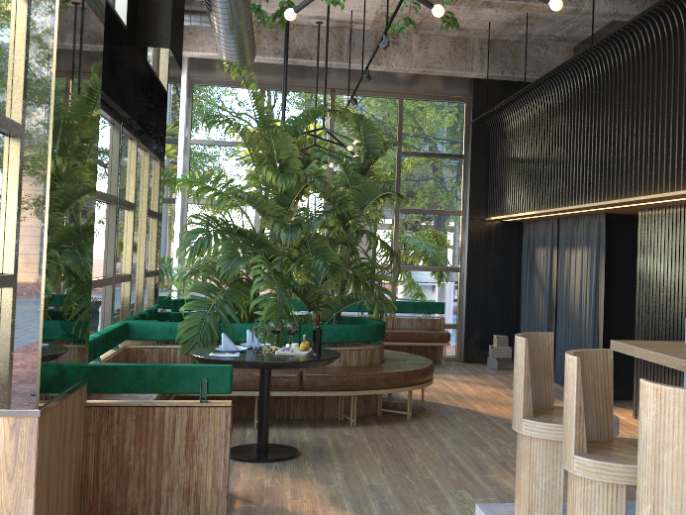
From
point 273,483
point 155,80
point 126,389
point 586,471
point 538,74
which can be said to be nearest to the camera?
point 586,471

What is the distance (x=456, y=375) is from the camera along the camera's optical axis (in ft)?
36.2

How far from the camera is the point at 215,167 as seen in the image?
12286 millimetres

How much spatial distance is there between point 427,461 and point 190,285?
2.71m

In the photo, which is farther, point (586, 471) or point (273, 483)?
point (273, 483)

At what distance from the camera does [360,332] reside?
26.8 feet

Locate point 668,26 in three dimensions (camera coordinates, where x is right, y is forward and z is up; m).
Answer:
(2.54, 6.59, 1.81)

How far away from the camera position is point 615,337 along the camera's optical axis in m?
9.32

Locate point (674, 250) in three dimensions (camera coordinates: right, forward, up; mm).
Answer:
(2924, 7505, 62)

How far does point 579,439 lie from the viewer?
3.58 meters

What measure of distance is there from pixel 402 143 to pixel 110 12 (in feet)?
10.3

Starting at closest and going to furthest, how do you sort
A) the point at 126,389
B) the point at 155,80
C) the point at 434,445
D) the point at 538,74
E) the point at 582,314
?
the point at 126,389
the point at 434,445
the point at 155,80
the point at 582,314
the point at 538,74

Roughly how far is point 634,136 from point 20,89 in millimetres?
5103

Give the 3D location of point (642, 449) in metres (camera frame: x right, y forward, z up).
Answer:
(1.02, 2.91, -0.65)

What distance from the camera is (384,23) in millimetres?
7443

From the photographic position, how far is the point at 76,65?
4.45 m

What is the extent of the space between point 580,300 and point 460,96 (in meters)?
4.02

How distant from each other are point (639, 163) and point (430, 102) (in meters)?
5.72

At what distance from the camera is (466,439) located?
23.8ft

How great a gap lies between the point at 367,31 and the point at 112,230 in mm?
5085

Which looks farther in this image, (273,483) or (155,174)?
(155,174)

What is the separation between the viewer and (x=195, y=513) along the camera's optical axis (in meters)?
5.11
